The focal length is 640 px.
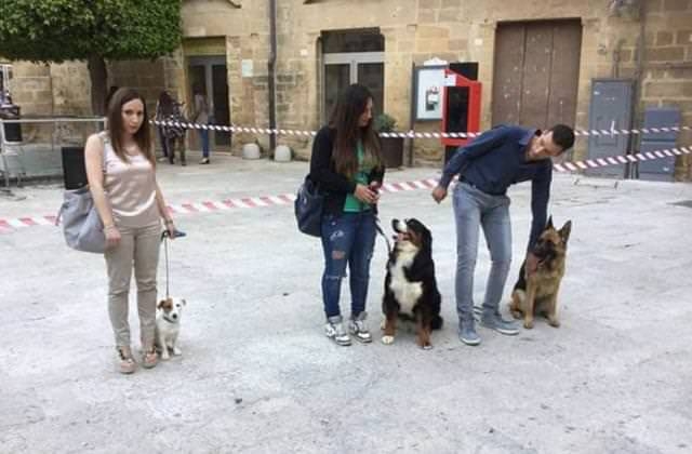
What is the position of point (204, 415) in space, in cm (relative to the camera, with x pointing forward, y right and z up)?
(324, -72, -96)

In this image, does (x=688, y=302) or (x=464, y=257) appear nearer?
(x=464, y=257)

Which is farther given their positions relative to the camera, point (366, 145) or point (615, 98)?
point (615, 98)

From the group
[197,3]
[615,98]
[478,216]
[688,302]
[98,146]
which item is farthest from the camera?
[197,3]

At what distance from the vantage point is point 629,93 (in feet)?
34.6

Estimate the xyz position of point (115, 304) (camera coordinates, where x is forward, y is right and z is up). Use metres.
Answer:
(3.61, -1.31, -0.44)

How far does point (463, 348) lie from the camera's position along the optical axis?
4.08 metres

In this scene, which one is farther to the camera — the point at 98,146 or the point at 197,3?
the point at 197,3

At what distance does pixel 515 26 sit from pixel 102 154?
32.6 ft

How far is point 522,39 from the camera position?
457 inches

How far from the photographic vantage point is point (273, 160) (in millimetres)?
14562

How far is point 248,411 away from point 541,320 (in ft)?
7.56

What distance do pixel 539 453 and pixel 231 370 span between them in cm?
180

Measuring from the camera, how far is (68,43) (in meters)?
11.2

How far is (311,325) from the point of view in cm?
450

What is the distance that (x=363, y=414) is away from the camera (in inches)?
128

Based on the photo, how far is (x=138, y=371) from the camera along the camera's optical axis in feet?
12.3

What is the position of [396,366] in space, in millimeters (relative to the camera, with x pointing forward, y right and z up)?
(3809, 301, -837)

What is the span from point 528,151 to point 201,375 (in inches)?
92.9

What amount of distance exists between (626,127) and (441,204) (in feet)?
13.1

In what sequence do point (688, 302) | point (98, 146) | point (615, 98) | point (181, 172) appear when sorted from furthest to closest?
point (181, 172) → point (615, 98) → point (688, 302) → point (98, 146)

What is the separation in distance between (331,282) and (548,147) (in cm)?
156

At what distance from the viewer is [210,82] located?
52.0ft
